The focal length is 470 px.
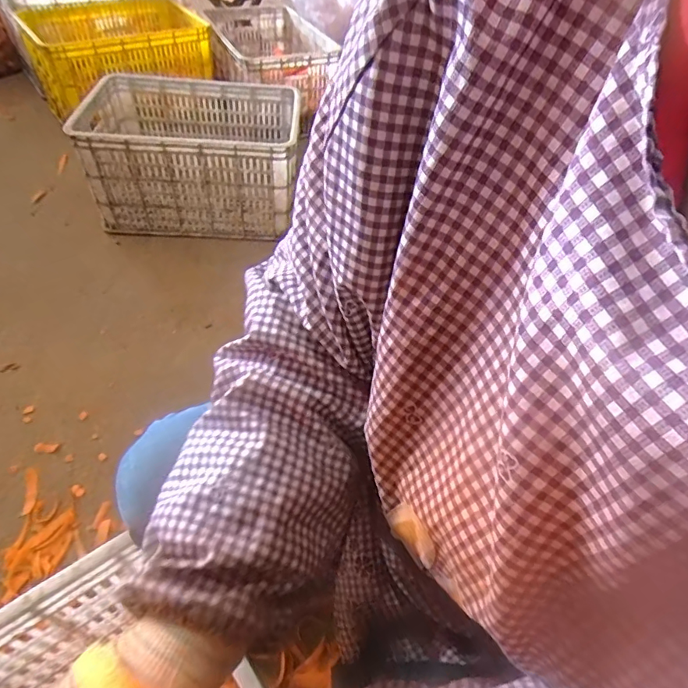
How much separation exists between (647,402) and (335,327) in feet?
0.570

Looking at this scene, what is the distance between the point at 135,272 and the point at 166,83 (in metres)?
0.467

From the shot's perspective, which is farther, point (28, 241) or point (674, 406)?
point (28, 241)

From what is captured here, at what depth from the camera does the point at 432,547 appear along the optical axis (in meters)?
0.233

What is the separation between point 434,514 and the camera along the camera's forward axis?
0.727 ft

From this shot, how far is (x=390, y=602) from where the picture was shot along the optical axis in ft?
1.178

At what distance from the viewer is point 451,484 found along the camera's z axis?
0.694 feet

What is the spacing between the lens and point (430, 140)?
170mm

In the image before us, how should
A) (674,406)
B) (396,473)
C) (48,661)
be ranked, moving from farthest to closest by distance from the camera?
(48,661), (396,473), (674,406)

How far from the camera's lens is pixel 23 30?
1172mm

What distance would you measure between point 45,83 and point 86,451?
101.8 centimetres

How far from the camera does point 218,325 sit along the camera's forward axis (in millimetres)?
1044

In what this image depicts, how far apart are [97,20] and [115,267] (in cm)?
68.0

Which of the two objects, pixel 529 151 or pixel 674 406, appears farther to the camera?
pixel 529 151

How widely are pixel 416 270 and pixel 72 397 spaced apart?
88.7cm

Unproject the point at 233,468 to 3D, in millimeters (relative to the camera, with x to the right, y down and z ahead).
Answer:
(-61, 68, 257)

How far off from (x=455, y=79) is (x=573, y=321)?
88 millimetres

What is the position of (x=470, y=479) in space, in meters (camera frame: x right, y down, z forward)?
(0.054, 0.058, 0.201)

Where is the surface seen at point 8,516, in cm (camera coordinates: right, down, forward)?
(-51.9, 26.7, 72.4)

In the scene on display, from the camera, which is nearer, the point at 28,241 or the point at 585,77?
the point at 585,77

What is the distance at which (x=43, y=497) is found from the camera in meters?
0.749

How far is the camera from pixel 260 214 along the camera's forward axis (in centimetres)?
118.6

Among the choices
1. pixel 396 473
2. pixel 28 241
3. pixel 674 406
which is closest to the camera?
pixel 674 406
